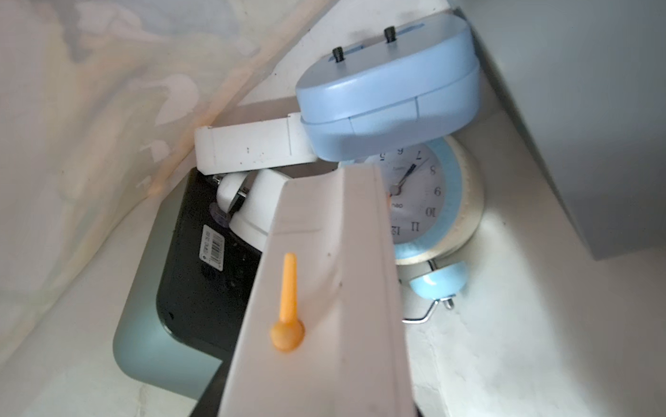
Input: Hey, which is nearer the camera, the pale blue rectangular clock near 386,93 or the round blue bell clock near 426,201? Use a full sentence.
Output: In the comparison between the pale blue rectangular clock near 386,93 and the round blue bell clock near 426,201, the closer to the camera is the pale blue rectangular clock.
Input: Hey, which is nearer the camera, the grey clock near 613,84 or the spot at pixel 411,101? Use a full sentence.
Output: In the comparison between the grey clock near 613,84 and the spot at pixel 411,101, the closer to the camera is the grey clock near 613,84.
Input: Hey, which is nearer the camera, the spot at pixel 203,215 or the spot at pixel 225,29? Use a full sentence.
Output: In the comparison between the spot at pixel 203,215 and the spot at pixel 225,29, the closer to the camera is the spot at pixel 225,29.
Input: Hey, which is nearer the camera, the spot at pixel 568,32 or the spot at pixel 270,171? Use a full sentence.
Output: In the comparison between the spot at pixel 568,32 and the spot at pixel 270,171, the closer to the camera is the spot at pixel 568,32.
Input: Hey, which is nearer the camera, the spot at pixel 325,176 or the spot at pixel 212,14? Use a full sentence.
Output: In the comparison between the spot at pixel 325,176 and the spot at pixel 212,14, the closer to the camera is the spot at pixel 325,176.
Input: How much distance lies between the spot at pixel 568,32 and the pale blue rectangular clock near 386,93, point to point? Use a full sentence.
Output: The spot at pixel 568,32 and the pale blue rectangular clock near 386,93 are 2.6 inches apart.
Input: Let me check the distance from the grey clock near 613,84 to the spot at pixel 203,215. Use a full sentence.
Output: A straight line from the grey clock near 613,84 to the spot at pixel 203,215 would be 8.1 inches long.
